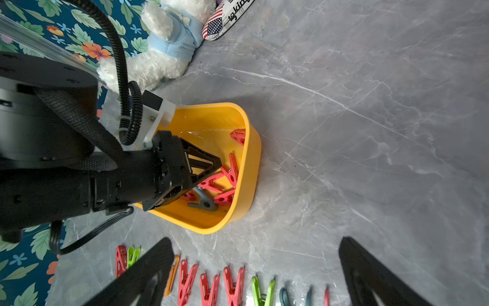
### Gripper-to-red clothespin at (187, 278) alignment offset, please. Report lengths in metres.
0.100 meters left / 0.195 meters down

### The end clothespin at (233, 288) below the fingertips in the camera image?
yes

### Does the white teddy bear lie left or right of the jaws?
left

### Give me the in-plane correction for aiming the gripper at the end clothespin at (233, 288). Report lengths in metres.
0.027 meters left / 0.177 meters down

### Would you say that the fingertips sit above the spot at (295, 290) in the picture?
yes

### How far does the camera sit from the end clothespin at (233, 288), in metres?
0.235 meters

